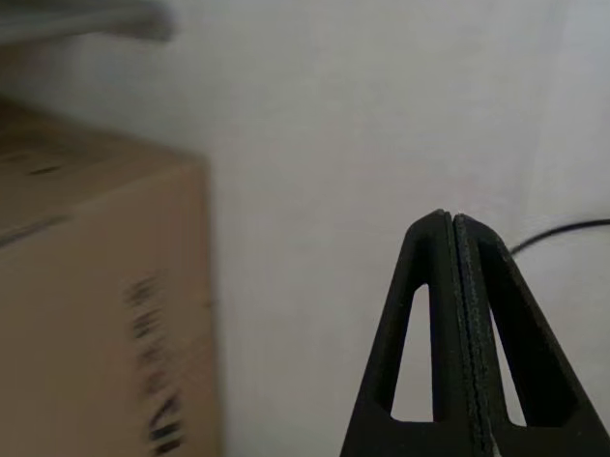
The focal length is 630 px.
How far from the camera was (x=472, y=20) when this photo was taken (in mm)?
598

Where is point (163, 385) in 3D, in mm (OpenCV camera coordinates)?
(-187, 212, 875)

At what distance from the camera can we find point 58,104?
38.98 inches

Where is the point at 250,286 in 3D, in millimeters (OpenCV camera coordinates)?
(-73, 82, 908)

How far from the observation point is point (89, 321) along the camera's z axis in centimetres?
75.5

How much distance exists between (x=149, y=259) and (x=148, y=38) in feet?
0.922

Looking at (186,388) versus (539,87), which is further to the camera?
(186,388)

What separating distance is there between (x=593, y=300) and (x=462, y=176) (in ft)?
0.629

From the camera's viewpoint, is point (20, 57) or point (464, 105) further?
point (20, 57)

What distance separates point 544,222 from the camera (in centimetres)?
62.9

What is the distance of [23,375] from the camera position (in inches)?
27.49

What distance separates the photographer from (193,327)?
0.906m

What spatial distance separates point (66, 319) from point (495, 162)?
1.619 feet

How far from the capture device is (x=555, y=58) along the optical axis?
1.857 ft

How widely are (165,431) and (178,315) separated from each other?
0.169m

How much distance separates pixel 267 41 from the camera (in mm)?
743

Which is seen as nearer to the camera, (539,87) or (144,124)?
(539,87)

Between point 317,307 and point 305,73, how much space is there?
307 mm

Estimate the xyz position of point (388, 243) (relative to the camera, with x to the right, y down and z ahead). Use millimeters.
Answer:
(101, 19, 751)

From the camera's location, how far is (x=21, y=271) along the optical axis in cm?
67.4

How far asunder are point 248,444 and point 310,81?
624 millimetres
